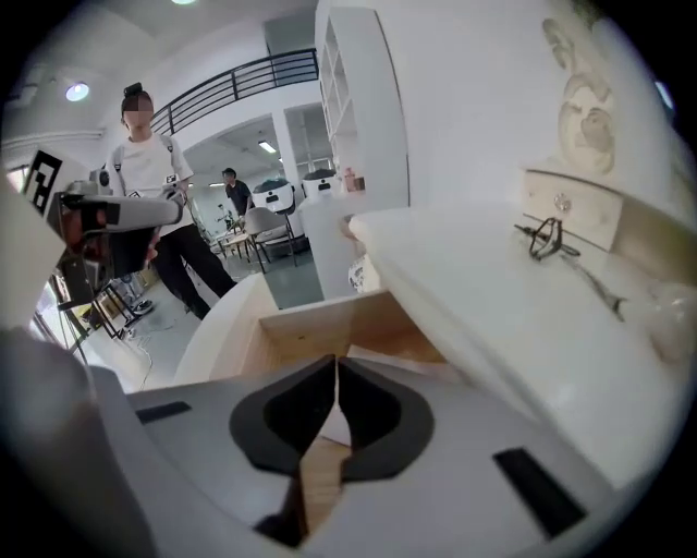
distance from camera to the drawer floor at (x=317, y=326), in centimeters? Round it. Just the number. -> 20
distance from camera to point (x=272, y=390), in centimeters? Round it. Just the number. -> 6
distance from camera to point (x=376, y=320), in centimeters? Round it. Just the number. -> 20
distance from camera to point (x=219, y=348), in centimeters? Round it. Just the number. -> 12
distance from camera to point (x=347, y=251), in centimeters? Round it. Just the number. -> 93
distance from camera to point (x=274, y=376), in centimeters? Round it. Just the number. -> 7
